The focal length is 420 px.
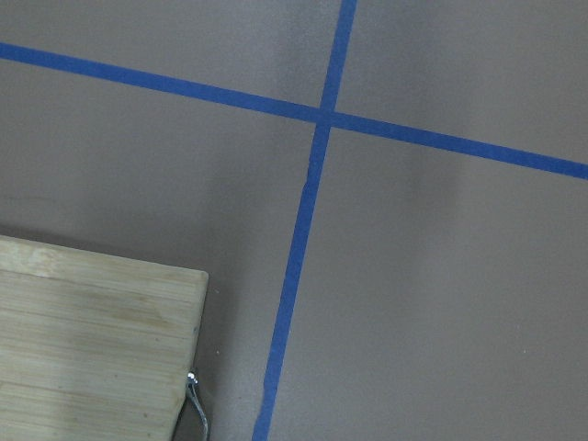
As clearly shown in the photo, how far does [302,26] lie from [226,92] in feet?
0.228

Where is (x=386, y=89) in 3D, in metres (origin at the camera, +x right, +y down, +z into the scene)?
(0.063, -0.089, 0.293)

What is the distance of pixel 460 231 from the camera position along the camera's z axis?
294 millimetres

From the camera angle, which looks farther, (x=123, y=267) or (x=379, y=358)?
(x=379, y=358)

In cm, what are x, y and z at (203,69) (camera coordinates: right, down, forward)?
(-6.2, -10.1, 28.7)

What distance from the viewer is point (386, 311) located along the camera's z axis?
291 millimetres

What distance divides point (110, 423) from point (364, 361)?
0.545ft

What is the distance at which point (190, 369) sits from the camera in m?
0.269

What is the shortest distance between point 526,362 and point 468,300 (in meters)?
0.060

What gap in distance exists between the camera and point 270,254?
11.31 inches

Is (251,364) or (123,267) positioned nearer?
(123,267)

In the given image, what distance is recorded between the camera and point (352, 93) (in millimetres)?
292

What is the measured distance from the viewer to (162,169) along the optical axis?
0.284 metres

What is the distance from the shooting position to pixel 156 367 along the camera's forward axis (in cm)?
26.4

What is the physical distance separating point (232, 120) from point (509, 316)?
23.4 centimetres

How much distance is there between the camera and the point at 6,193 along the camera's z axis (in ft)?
0.915

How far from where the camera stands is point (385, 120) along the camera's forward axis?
293 mm

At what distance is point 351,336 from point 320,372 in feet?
0.105

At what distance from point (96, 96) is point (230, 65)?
9.1 centimetres

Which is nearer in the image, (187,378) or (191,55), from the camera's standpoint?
(187,378)

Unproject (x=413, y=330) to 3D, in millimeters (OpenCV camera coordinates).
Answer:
(82, 76, 292)
